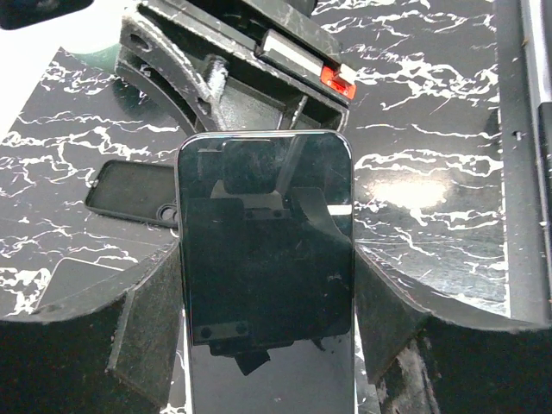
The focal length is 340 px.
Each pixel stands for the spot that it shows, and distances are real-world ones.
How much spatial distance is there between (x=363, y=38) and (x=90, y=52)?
37.1 centimetres

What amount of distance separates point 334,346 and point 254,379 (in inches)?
1.35

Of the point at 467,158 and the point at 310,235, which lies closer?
the point at 310,235

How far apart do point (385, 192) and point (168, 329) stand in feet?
0.94

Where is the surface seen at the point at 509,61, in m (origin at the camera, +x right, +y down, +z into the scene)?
(0.274, -0.176, 0.393)

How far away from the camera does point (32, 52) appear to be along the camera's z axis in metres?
0.57

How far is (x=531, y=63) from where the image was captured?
38.2cm

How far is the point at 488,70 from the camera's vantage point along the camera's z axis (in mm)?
384

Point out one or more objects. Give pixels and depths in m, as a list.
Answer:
- black phone (266, 259): 0.131 m
- black case-like slab (129, 194): 0.422 m

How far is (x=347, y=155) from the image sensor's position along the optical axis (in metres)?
0.13

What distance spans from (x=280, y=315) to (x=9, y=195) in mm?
523

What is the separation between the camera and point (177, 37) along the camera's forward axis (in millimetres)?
128

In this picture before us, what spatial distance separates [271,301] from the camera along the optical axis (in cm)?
13.2

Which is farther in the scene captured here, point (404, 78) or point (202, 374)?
point (404, 78)

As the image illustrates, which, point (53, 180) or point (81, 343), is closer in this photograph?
point (81, 343)

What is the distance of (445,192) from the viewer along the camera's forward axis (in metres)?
0.34

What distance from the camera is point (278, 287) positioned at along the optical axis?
132mm

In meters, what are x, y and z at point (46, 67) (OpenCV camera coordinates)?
(-0.413, -0.254, 0.594)
